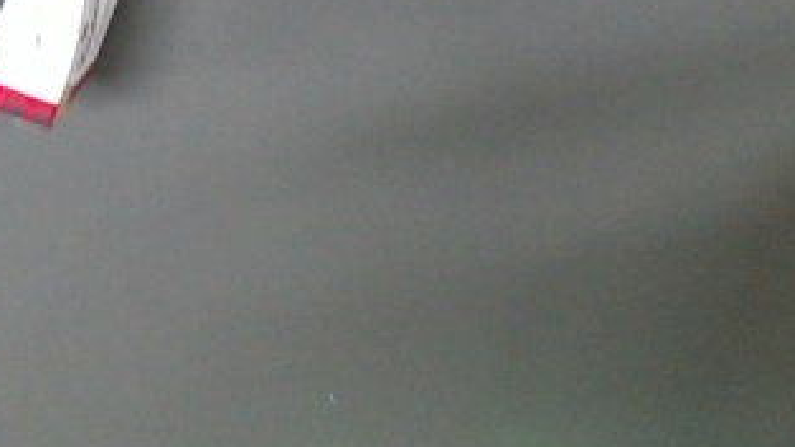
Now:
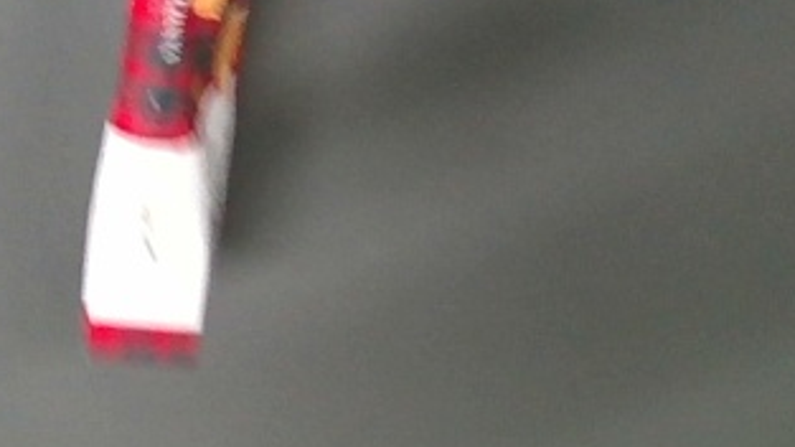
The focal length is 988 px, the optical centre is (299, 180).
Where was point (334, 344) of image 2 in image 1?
[166, 179]
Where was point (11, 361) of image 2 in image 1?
out of view
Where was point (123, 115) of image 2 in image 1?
out of view
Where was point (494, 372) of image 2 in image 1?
[282, 232]
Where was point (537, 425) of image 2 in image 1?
[307, 284]
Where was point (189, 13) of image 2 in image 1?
out of view
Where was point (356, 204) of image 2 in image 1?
[203, 72]
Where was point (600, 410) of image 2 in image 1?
[357, 284]
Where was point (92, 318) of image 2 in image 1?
out of view
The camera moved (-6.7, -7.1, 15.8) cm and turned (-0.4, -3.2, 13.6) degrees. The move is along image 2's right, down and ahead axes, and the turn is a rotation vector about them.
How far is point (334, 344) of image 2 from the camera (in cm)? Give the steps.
Same point in image 1: (166, 179)
Lens distortion: small
Corrected for the turn = (166, 179) rotated by (0.4, 3.2, -13.6) degrees = (224, 197)
Parallax in y = 197 − 344 = -147 px
Pixels from centre = 197 − 180 = 17 px
Depth = (focal length × move down − pixels from centre × move ahead) ÷ parallax = (988 × (-7.1) − 17 × 15.8) ÷ (-147) = (-7014.8 − 268.6) ÷ (-147) = -7283.4 ÷ (-147) = 49.5 cm
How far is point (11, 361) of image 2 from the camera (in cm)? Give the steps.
Same point in image 1: out of view, so can't triangulate
Depth by eye ≈ 48.8 cm
